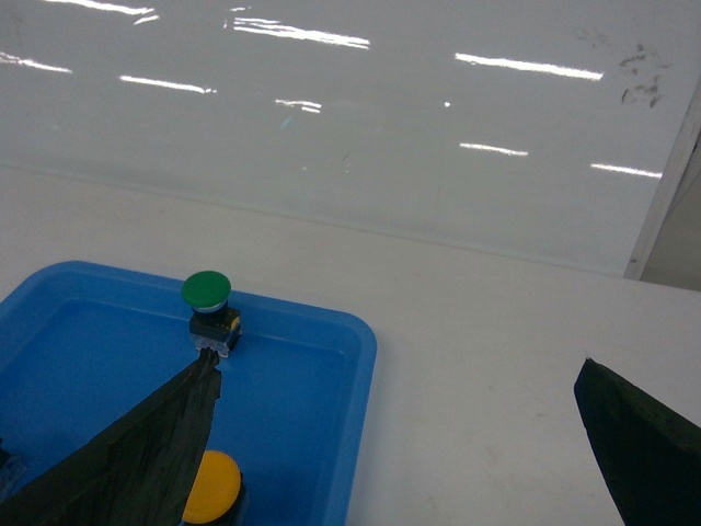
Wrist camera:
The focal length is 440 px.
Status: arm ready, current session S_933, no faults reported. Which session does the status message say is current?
S_933
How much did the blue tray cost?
I can't tell the tray's price from a photo.
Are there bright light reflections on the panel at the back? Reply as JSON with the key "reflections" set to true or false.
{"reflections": true}
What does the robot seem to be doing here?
Probably picking or placing small parts
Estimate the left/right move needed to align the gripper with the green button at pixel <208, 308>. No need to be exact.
Left: 13 cm
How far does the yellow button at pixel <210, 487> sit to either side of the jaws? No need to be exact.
Left: 9 cm
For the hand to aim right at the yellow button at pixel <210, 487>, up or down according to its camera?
Down
